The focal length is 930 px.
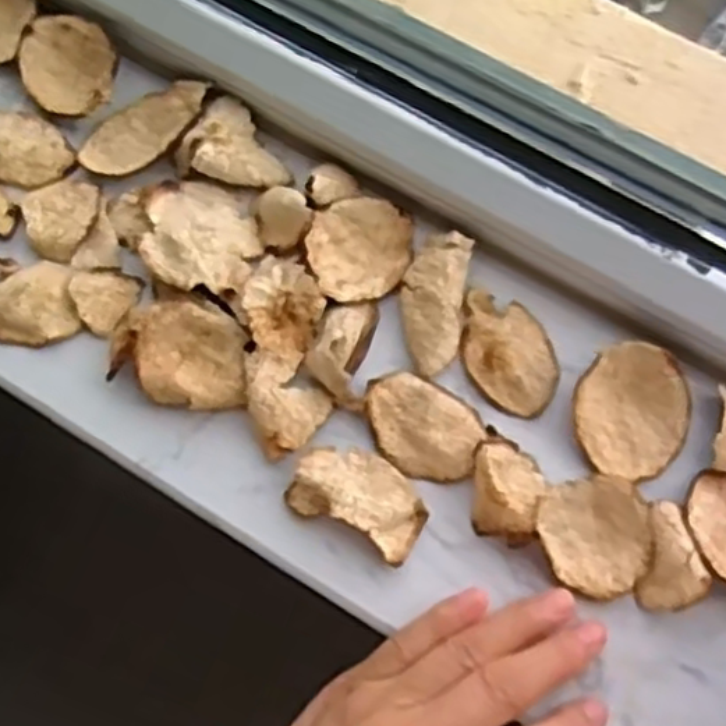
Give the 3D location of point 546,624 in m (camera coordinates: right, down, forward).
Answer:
(0.066, 0.094, 0.340)

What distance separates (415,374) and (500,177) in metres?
0.086

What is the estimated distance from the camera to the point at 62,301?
0.389m

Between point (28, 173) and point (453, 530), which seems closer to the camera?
point (453, 530)

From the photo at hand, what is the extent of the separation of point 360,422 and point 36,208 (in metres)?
0.167

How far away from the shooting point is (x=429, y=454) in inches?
14.39

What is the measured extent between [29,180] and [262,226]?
0.106m

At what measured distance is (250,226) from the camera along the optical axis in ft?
1.296

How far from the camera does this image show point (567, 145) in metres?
0.360

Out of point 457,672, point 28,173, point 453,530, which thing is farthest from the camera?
point 28,173

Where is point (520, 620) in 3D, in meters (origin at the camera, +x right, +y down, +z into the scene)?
(0.057, 0.092, 0.340)

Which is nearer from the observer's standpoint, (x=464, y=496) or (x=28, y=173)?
(x=464, y=496)

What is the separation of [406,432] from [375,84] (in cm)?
14.4

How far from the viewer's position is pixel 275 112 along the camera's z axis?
0.399 meters

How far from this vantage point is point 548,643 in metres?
0.337

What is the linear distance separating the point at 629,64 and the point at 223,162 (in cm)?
20.9

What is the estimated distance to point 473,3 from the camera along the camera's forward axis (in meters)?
0.445

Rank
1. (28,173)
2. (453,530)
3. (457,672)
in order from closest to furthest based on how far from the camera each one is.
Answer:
(457,672), (453,530), (28,173)

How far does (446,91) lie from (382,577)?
195 mm

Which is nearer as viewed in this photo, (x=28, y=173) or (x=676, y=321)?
(x=676, y=321)

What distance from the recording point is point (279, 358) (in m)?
0.369

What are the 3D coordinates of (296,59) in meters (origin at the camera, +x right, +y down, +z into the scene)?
(-0.028, -0.129, 0.388)

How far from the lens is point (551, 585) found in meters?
0.353
